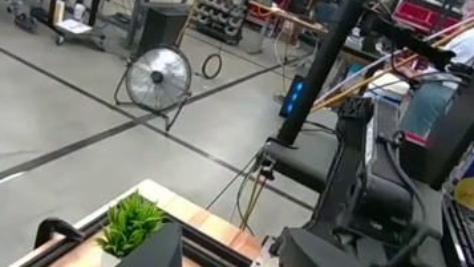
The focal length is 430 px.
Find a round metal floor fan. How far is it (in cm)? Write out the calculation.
Location: (157, 77)
Opposite edges: (127, 65), (188, 97)
Size in pixels = √((188 - 127)² + (97 - 65)²) = 69 px
Real size ≈ 54.3 cm
Distance = focal length × real size / size in pixels = 430 × 54.3 / 69 = 338.4 cm
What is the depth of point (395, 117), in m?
0.644
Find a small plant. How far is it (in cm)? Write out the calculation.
Location: (136, 217)
Opposite edges: (100, 248), (152, 204)
Size in pixels = √((152 - 100)² + (248 - 204)²) = 68 px
Real size ≈ 10.5 cm
Distance = focal length × real size / size in pixels = 430 × 10.5 / 68 = 66.4 cm
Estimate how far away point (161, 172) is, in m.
2.831
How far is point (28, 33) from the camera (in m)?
4.383
